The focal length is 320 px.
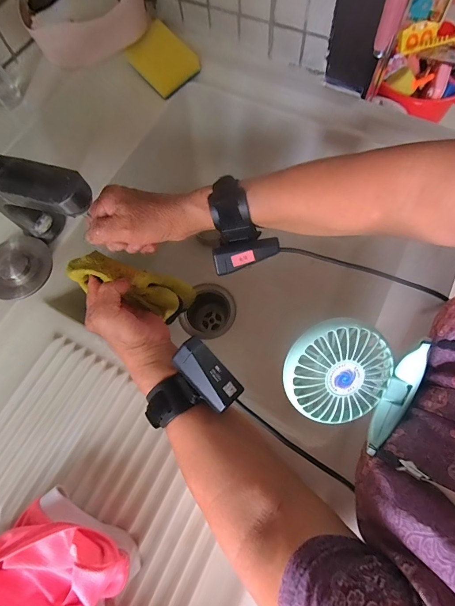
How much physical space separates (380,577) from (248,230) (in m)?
0.28

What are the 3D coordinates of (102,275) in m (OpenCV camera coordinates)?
(-0.131, -0.029, 0.346)

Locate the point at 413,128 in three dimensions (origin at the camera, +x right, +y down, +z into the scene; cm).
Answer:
(24.8, -23.2, 42.5)

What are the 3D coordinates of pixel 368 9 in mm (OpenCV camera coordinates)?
(170, -352, 387)

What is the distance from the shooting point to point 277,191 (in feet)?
0.95

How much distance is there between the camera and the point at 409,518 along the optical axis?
0.16m

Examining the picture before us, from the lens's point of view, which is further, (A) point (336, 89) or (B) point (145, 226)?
(A) point (336, 89)

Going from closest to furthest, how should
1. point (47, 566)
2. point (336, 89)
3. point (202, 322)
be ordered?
point (47, 566) → point (336, 89) → point (202, 322)

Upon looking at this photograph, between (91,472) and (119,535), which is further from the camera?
(91,472)

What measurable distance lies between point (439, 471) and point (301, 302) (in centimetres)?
44.5

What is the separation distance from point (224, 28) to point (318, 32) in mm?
145

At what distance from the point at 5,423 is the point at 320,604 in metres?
0.37

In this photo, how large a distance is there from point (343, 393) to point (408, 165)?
18.1cm

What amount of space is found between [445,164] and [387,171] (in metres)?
0.04

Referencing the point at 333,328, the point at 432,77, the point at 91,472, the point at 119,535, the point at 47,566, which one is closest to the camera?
the point at 333,328

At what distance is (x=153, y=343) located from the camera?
0.33 m

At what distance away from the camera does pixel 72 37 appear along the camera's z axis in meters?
0.43

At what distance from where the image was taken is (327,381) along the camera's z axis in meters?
0.23

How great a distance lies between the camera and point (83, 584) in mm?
256

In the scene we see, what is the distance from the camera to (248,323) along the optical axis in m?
0.61

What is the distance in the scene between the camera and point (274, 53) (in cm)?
48.7

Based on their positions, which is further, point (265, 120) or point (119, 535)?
point (265, 120)

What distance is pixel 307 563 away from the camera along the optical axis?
0.630ft
